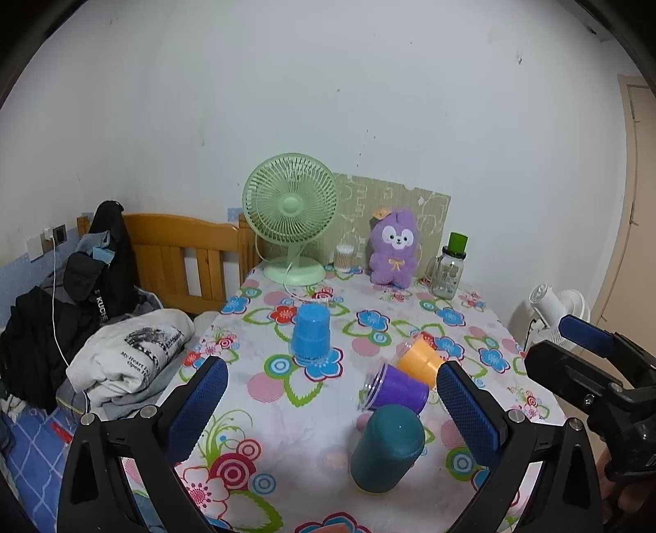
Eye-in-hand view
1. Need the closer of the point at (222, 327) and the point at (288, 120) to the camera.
The point at (222, 327)
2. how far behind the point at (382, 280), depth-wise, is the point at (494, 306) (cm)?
14.1 centimetres
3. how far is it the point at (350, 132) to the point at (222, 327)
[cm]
60.9 centimetres
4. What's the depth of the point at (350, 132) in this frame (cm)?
62.6 centimetres
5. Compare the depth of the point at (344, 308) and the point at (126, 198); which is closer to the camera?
The point at (344, 308)
